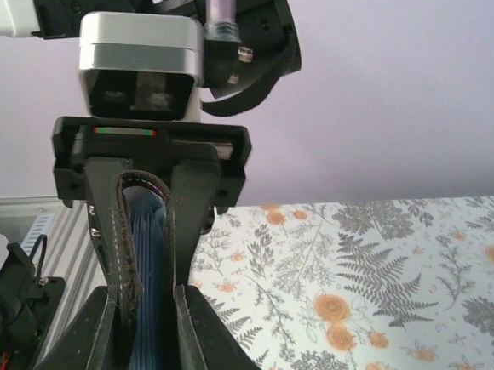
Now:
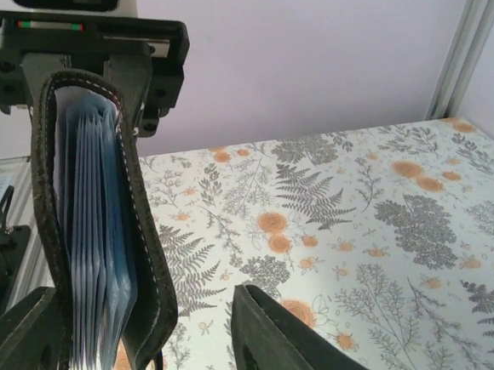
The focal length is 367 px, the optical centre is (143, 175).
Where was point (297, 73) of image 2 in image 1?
[368, 131]
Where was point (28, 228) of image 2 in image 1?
[63, 281]
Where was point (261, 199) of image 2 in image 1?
[320, 276]
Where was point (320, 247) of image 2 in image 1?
[392, 351]
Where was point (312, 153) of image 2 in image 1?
[382, 223]
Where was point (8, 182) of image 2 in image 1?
[47, 224]
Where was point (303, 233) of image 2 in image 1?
[370, 328]
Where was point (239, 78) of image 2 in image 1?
[300, 133]
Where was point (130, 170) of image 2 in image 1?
moved
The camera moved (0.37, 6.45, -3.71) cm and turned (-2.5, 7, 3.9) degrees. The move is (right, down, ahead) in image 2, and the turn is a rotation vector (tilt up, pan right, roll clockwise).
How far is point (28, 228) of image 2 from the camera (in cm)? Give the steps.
Same point in image 1: (63, 281)
Lens distortion: small
Corrected for the turn = (63, 281) rotated by (2.5, -7, -3.9) degrees = (23, 274)
Shift in y = 274 - 228 = 46 px
Pixels from centre = 274 - 175 = 99 px
Depth = (focal length · move down - pixels from centre · move ahead) / shift = (367 · 6.45 - 99 · (-3.71)) / 46 = (2367.15 - (-367.29)) / 46 = 2734.44 / 46 = 59.4 cm
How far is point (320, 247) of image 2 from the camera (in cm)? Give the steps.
Same point in image 1: (392, 351)
Lens distortion: small
Corrected for the turn = (392, 351) rotated by (2.5, -7, -3.9) degrees = (337, 306)
Shift in y = 306 - 247 = 59 px
Pixels from centre = 306 - 175 = 131 px
Depth = (focal length · move down - pixels from centre · move ahead) / shift = (367 · 6.45 - 131 · (-3.71)) / 59 = (2367.15 - (-486.01)) / 59 = 2853.16 / 59 = 48.4 cm
